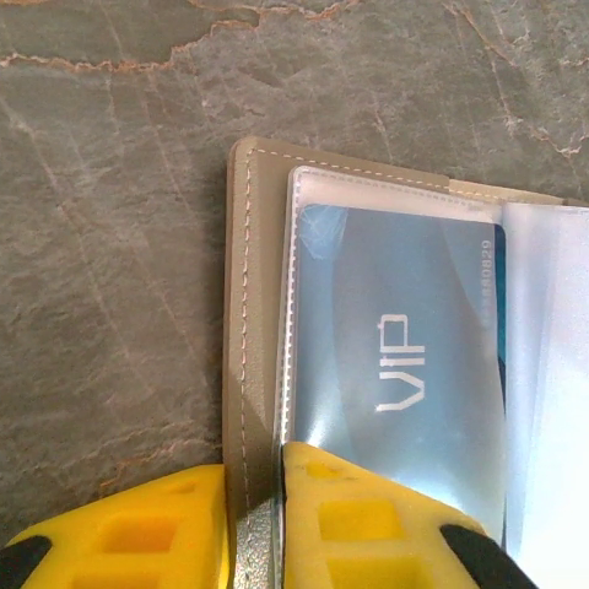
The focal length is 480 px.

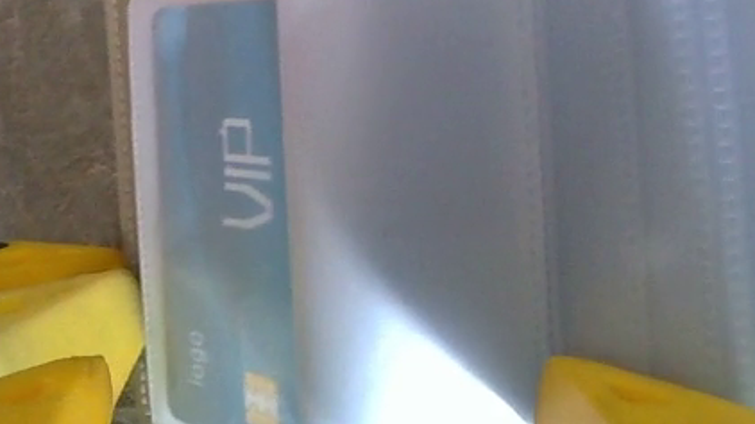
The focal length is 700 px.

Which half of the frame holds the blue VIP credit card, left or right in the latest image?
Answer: Left.
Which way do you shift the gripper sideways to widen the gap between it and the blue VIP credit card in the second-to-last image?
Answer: Left.
